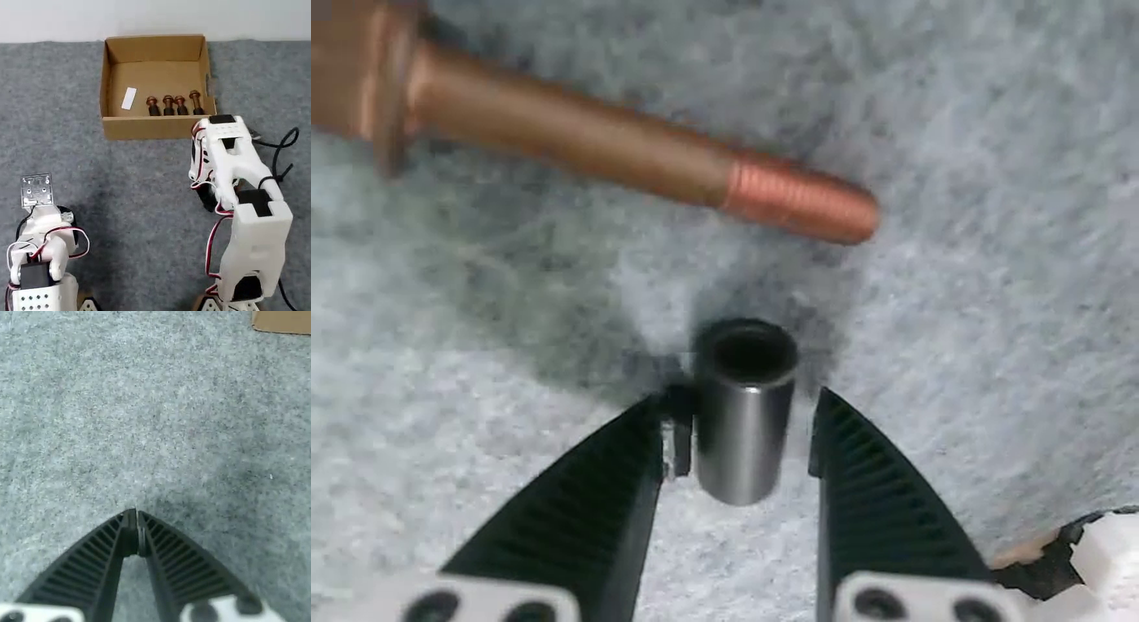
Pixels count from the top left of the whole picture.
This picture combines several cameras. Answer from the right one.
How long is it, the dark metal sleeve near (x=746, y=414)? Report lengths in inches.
Somewhere around 1.4 inches.

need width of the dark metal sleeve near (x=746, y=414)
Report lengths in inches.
Around 0.7 inches across.

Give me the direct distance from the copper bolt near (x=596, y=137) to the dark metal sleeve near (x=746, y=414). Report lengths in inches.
Just about 2.0 inches.

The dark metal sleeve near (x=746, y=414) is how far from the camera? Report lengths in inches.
The camera is 3.9 inches from the dark metal sleeve near (x=746, y=414).

